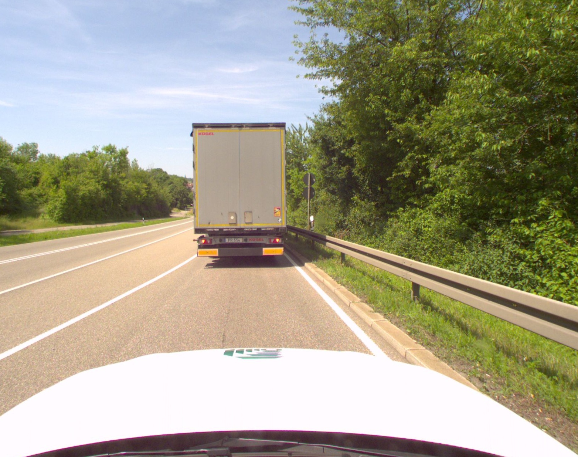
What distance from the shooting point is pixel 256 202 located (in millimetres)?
9974

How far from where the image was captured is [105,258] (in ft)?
38.2

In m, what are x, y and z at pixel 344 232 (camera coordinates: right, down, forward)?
(2.50, 0.15, 17.40)

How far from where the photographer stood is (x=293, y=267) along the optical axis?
1000 cm

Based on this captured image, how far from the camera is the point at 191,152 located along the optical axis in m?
9.48

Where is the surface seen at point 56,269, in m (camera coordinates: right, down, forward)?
(-6.48, 1.14, 9.31)

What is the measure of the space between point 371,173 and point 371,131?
3263 mm

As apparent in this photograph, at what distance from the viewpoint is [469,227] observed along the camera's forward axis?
29.7ft

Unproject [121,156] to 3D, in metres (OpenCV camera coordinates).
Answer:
(-32.34, -13.55, 64.75)

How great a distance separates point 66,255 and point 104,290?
7.52 m

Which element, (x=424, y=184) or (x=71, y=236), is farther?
(x=71, y=236)

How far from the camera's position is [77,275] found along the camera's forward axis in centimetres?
835

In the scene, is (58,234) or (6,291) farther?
(58,234)

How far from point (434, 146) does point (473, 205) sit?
6.16 feet

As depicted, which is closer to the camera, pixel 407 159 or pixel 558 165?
pixel 558 165

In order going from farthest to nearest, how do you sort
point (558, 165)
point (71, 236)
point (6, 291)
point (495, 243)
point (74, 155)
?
point (74, 155)
point (71, 236)
point (495, 243)
point (558, 165)
point (6, 291)

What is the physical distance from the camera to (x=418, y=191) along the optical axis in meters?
12.0

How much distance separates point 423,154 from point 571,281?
5.61 meters

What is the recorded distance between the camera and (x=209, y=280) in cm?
804

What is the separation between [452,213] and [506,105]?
3.12 metres

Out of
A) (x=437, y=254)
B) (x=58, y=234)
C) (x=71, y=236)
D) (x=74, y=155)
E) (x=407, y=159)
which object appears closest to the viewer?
(x=437, y=254)

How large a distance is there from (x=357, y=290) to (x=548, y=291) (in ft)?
9.45

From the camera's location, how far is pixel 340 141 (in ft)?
54.5
